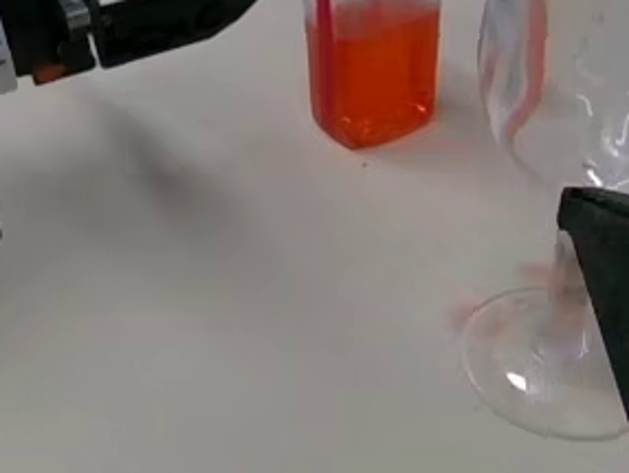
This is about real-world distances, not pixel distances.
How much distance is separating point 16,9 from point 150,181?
4.66 inches

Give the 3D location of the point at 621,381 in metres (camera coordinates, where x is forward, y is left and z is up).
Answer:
(0.100, -0.032, -0.015)

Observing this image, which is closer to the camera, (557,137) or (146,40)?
(557,137)

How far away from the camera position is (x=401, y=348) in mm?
332

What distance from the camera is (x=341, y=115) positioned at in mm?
411

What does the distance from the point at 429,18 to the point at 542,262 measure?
0.118 m

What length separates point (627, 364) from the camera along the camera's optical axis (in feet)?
0.320

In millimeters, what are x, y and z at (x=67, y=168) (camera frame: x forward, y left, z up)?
(419, 122, 33)

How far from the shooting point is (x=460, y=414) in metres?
0.310

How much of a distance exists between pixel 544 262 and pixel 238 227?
0.412ft

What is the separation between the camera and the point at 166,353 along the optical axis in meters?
0.332

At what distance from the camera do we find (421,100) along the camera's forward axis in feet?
1.372

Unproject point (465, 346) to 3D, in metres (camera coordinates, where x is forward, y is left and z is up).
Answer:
(0.331, -0.054, -0.039)

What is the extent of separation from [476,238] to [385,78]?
0.083 metres

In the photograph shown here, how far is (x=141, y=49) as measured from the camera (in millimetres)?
341

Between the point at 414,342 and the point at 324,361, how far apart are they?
0.113 feet

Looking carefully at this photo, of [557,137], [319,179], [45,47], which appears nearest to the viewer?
[557,137]

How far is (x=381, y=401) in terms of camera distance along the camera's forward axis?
31.4 centimetres

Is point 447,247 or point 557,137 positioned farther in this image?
point 447,247

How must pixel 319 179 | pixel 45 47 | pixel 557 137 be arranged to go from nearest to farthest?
pixel 557 137 → pixel 45 47 → pixel 319 179

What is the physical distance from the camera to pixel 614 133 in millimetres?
240

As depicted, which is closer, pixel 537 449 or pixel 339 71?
pixel 537 449

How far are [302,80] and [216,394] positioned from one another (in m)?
0.210
